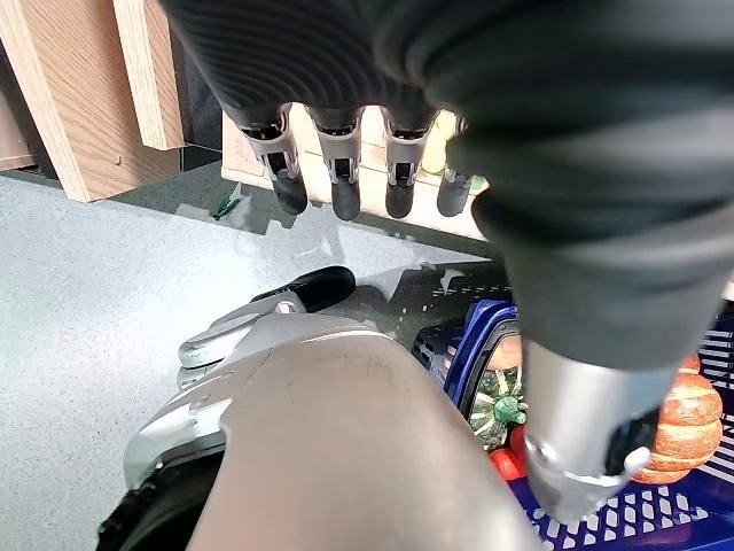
sensor-to-spot at pixel 616,395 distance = 6.5 cm
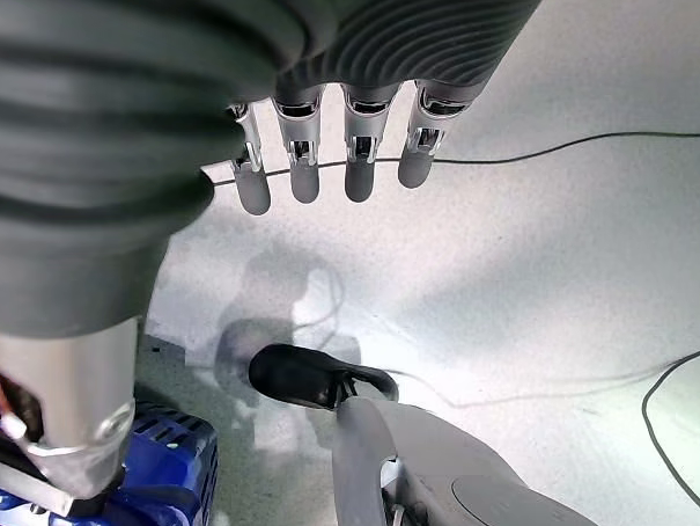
sensor-to-spot at pixel 338,370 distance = 43.9 cm
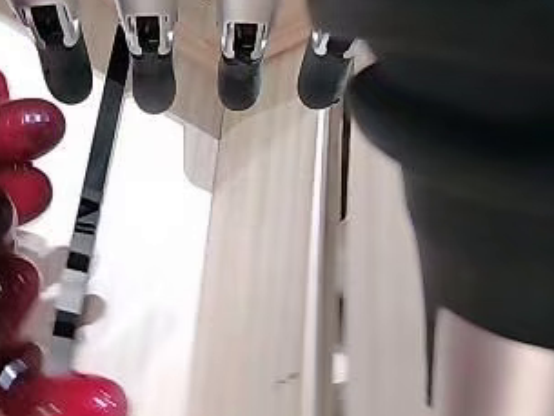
sensor-to-spot at pixel 424,400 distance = 16.7 cm
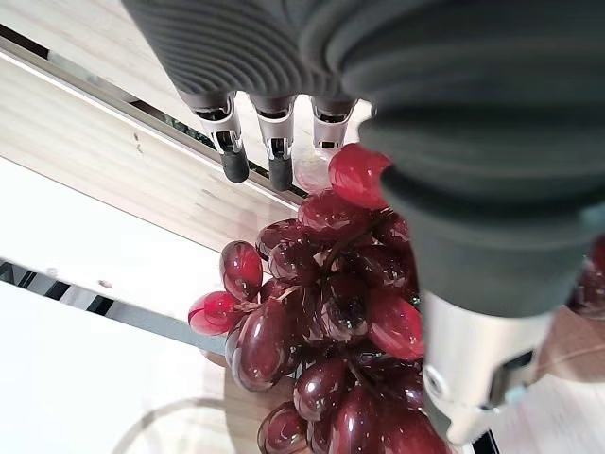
sensor-to-spot at pixel 366,168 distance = 12.2 cm
